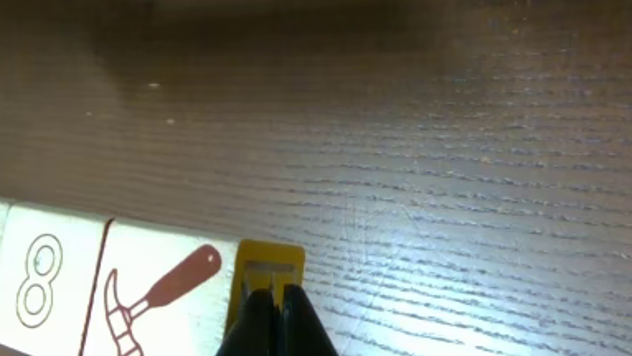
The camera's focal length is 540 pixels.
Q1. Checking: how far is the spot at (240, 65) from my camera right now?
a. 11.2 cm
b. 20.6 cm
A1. b

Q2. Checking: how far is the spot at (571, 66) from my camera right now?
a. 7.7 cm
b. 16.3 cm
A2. b

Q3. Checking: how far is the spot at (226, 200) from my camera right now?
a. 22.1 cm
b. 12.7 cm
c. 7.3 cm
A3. a

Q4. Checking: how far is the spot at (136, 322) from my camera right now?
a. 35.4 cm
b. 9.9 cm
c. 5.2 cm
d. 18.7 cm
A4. b

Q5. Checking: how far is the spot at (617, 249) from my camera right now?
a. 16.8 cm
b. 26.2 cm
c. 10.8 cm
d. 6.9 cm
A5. a

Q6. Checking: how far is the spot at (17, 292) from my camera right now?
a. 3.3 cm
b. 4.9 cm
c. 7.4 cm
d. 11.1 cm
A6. d

